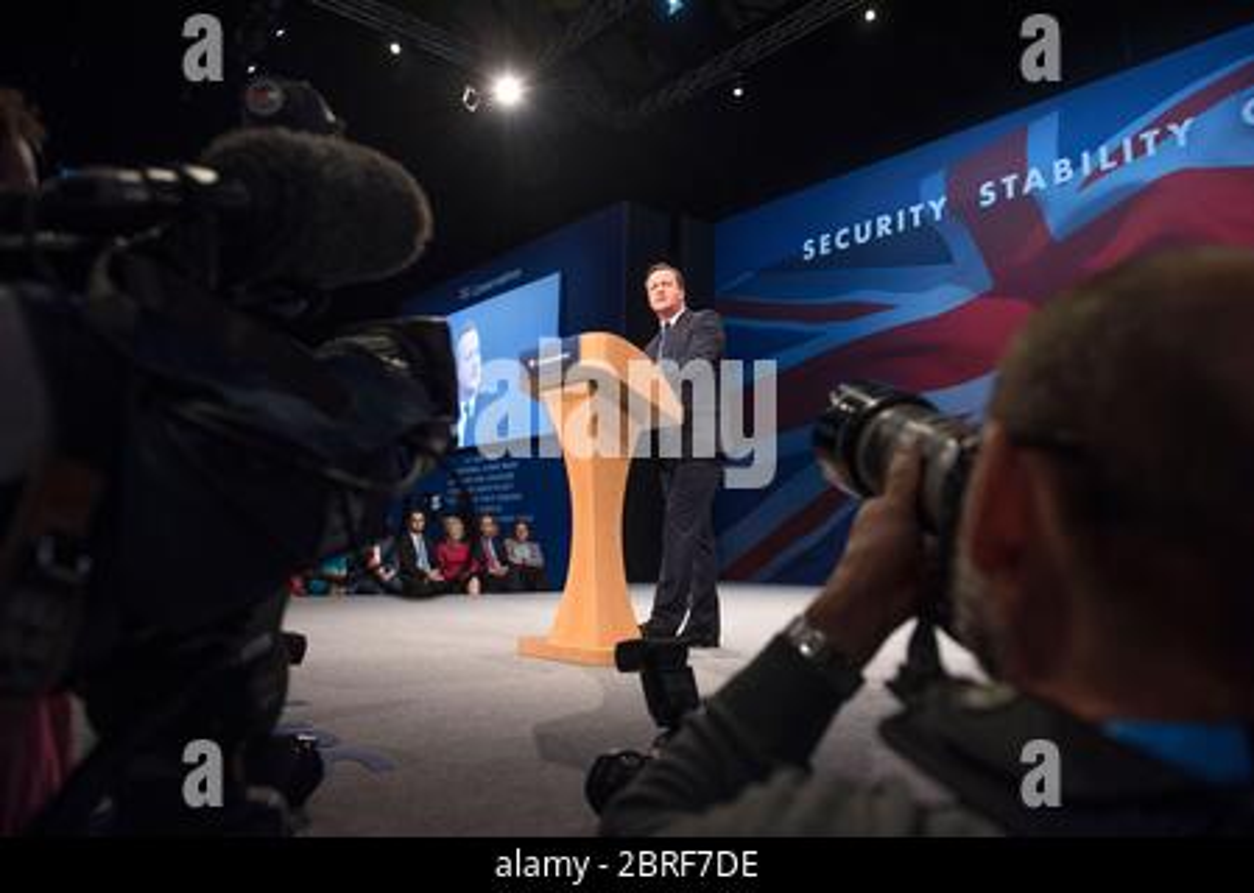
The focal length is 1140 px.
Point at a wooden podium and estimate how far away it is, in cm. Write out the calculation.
Position in the image: (596, 478)
Edge pixels: (585, 662), (604, 333)
Size in pixels = sqrt((604 - 585)^2 + (662 - 333)^2) = 330 px
Physical size ≈ 133.6 cm
Distance = focal length * physical size / size in pixels = 1140 * 133.6 / 330 = 461.5 cm
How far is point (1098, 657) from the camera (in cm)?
119.9
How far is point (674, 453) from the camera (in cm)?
529.5
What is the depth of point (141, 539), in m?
1.555
